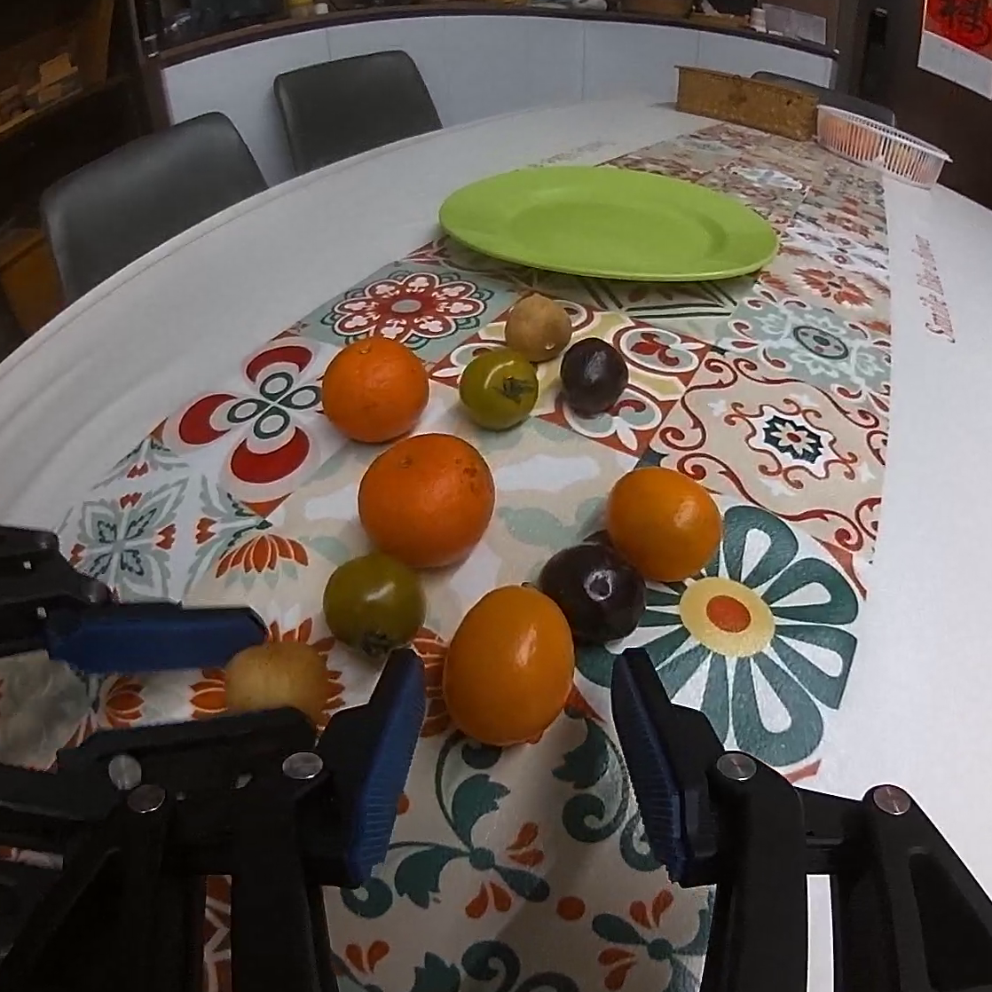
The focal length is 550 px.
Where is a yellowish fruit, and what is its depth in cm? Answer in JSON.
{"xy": [276, 673], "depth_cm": 11.9}
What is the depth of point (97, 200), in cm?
55.0
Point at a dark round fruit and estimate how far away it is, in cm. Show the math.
Position in the image: (591, 582)
Opposite edges: (567, 549), (627, 635)
Size in the image = √((627 − 567)² + (635 − 549)²) = 105 px
Physical size ≈ 2.7 cm
Distance = focal length × physical size ÷ size in the image = 550 × 2.7 ÷ 105 = 14.1 cm
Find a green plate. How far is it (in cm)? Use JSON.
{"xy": [586, 221], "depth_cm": 33.4}
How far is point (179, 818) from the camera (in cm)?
6.1
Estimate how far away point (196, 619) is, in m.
0.12
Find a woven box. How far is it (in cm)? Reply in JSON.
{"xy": [729, 97], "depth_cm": 71.6}
